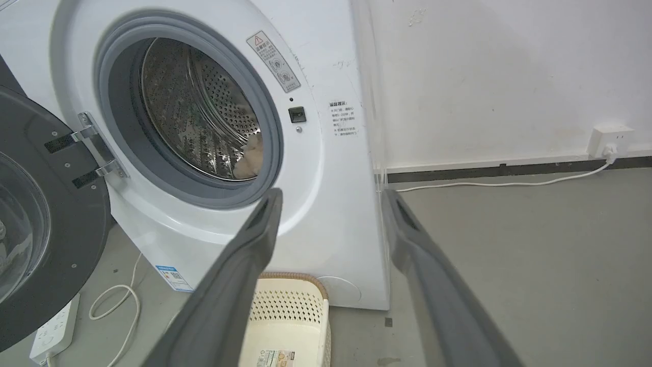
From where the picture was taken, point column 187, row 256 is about fifty-nine centimetres away.
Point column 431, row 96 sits seventy-seven centimetres from the camera.
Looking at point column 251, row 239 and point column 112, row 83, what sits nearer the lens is point column 251, row 239.
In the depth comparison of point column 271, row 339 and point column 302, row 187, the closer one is point column 302, row 187.
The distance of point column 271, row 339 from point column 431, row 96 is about eighty centimetres.
